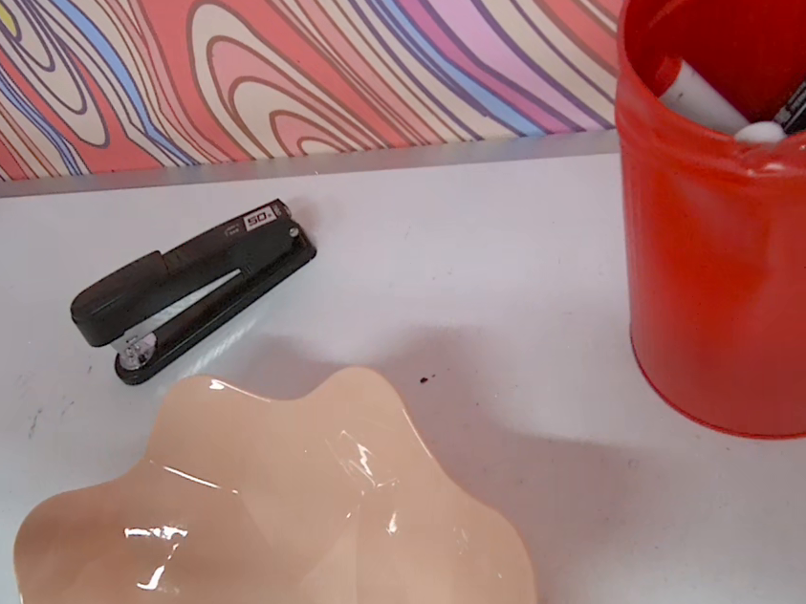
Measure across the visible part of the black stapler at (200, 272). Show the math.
True size ≈ 14.0 cm
Opposite edges: (99, 346), (288, 209)
Apparent size = √((288 − 99)² + (346 − 209)²) = 233 px
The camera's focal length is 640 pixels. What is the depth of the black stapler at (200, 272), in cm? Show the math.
Distance = focal length × true size ÷ apparent size = 640 × 14.0 ÷ 233 = 38.5 cm
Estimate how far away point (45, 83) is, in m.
0.537
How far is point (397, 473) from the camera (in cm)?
27.4
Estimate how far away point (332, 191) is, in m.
0.445
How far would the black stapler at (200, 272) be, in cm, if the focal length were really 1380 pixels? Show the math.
Distance = focal length × true size ÷ apparent size = 1380 × 14.0 ÷ 233 = 82.9 cm
